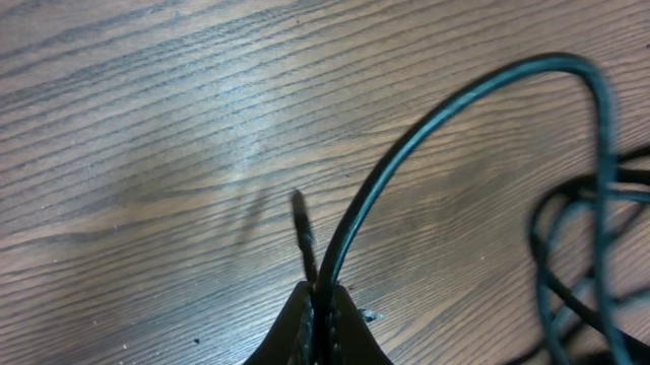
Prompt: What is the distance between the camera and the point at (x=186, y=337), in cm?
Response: 21.3 centimetres

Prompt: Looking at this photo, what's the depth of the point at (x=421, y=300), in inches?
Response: 11.0 inches

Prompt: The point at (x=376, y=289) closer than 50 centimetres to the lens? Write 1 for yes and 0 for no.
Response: 1

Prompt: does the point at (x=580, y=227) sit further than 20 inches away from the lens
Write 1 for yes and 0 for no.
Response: 0

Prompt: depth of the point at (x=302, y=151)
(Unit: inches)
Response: 9.1 inches

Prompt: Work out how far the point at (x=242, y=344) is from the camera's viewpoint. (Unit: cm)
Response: 22.7 centimetres

